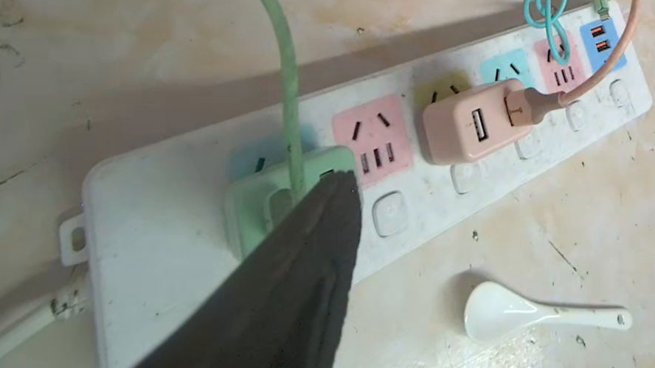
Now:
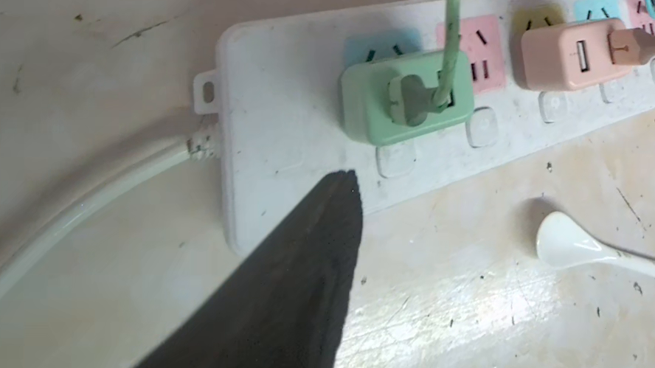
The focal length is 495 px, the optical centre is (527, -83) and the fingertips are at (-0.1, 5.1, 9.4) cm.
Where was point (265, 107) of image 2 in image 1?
[139, 246]
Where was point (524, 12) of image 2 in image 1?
[428, 84]
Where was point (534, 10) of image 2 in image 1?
[438, 81]
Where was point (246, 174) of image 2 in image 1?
[121, 324]
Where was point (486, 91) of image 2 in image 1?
[392, 175]
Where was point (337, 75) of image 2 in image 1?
[221, 193]
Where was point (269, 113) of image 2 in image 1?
[144, 252]
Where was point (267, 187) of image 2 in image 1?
[147, 333]
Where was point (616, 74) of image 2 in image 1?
[519, 133]
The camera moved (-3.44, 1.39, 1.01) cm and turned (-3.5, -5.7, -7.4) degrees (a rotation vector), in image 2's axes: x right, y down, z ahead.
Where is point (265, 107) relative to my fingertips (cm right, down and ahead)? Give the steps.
In image 1: (139, 246)
Lens distortion: small
Without the rotation = (139, 246) rotated by (3.5, 5.7, 7.4) degrees = (192, 140)
Parallax in x = 192 - 265 = -73 px
Pixels from centre = 192 - 527 = -335 px
Depth = (focal length × move right - pixels from centre × move ahead) / parallax = (495 × (-3.44) - (-335) × 1.01) / (-73) = (-1702.8 - (-338.35)) / (-73) = -1364.45 / (-73) = 18.7 cm
Right of the camera ≈ -10.0 cm
Down from the camera ≈ 6.7 cm
Offset = (right, down, depth) - fingertips = (-10.0, 6.7, 18.7) - (-0.1, 5.1, 9.4) = (-9.9, 1.6, 9.3) cm
Between the fingers? no
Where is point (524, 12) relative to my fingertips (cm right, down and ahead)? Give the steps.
In image 1: (428, 84)
Lens distortion: small
Without the rotation = (428, 84) rotated by (3.5, 5.7, 7.4) degrees = (462, 38)
Parallax in x = 462 - 524 = -62 px
Pixels from centre = 462 - 527 = -65 px
Depth = (focal length × move right - pixels from centre × move ahead) / parallax = (495 × (-3.44) - (-65) × 1.01) / (-62) = (-1702.8 - (-65.65)) / (-62) = -1637.15 / (-62) = 26.4 cm
Right of the camera ≈ -0.2 cm
Down from the camera ≈ 4.7 cm
Offset = (right, down, depth) - fingertips = (-0.2, 4.7, 26.4) - (-0.1, 5.1, 9.4) = (-0.1, -0.4, 17.0) cm
Between the fingers? no
